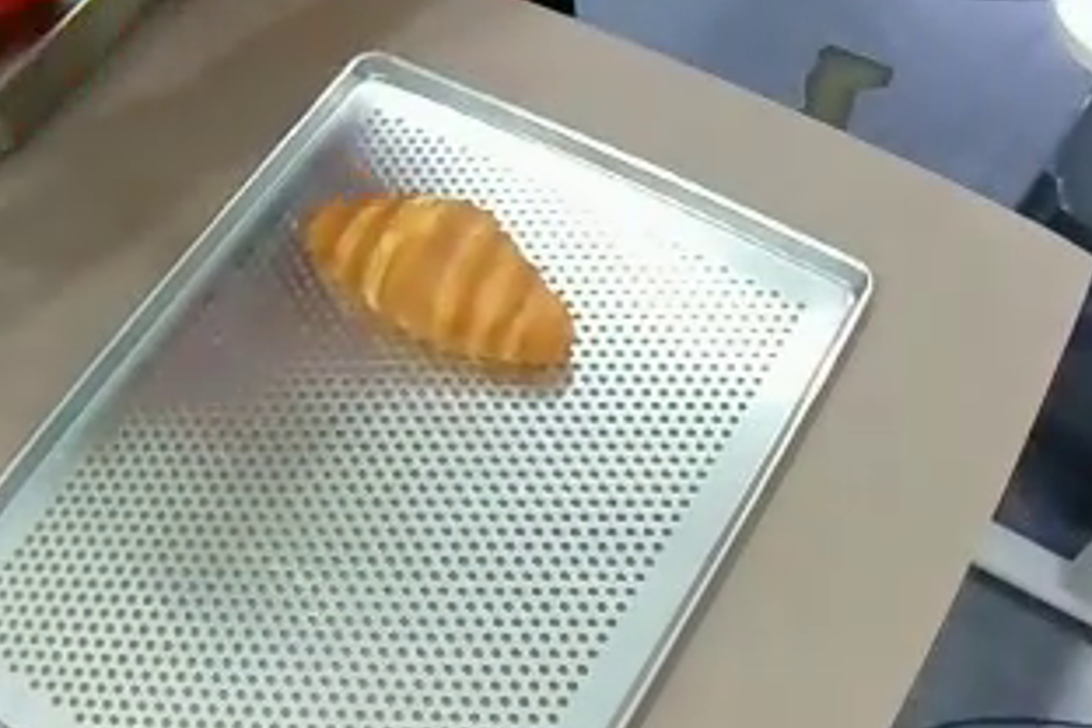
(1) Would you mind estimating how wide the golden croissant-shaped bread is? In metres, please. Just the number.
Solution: 0.070
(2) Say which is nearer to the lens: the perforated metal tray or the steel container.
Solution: perforated metal tray
